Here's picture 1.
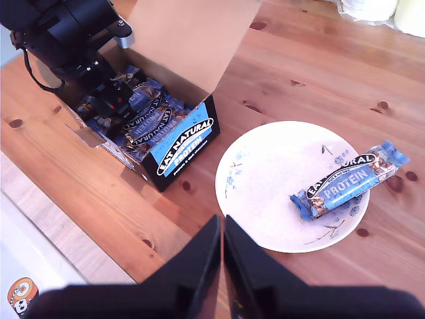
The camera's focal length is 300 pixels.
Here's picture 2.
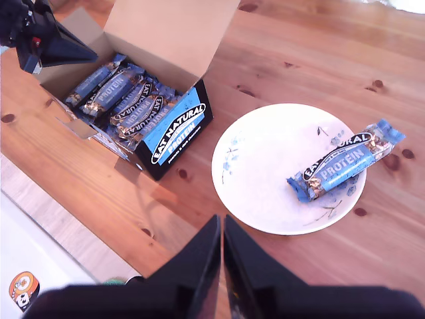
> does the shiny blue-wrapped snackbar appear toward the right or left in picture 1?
Right.
